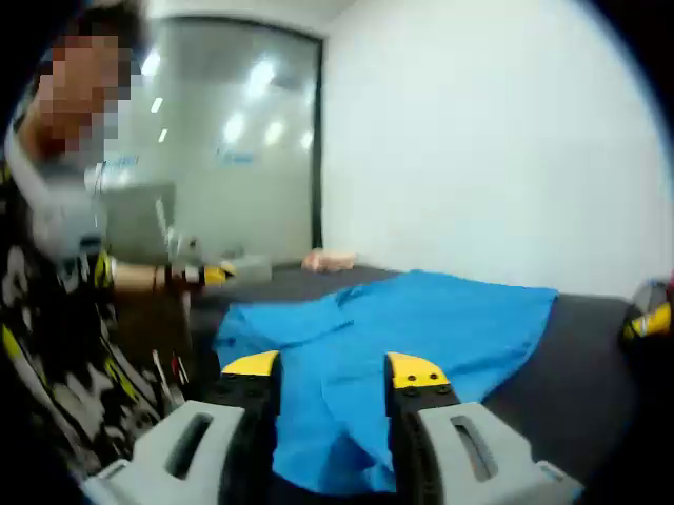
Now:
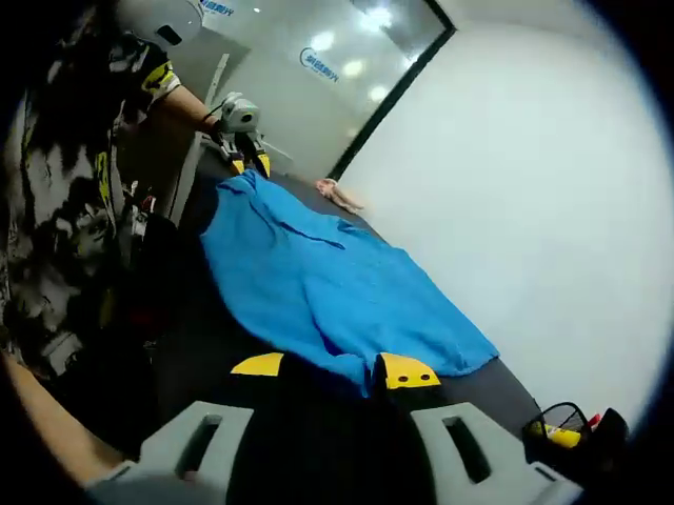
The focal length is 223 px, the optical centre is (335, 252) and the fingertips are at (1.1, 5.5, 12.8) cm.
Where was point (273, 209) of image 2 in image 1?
[270, 336]
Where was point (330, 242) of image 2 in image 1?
[336, 328]
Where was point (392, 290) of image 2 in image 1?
[418, 322]
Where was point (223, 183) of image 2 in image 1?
[217, 336]
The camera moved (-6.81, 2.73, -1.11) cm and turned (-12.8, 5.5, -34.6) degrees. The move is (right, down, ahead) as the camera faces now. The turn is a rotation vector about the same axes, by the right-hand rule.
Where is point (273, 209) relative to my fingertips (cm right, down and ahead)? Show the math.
In image 1: (270, 336)
Lens distortion: too large to triangulate
Estimated depth ≈ 31.7 cm
Right of the camera ≈ -9.3 cm
Down from the camera ≈ -6.3 cm
Offset = (right, down, depth) - fingertips = (-9.3, -6.3, 31.7) - (1.1, 5.5, 12.8) = (-10.4, -11.8, 18.9) cm
Is that point where the fingertips would close? no
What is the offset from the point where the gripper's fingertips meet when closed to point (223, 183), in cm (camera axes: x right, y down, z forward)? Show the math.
In image 1: (217, 336)
Lens distortion: too large to triangulate
Estimated depth ≈ 26.9 cm
Right of the camera ≈ -15.5 cm
Down from the camera ≈ -9.5 cm
Offset = (right, down, depth) - fingertips = (-15.5, -9.5, 26.9) - (1.1, 5.5, 12.8) = (-16.6, -15.0, 14.1) cm
Is that point where the fingertips would close? no
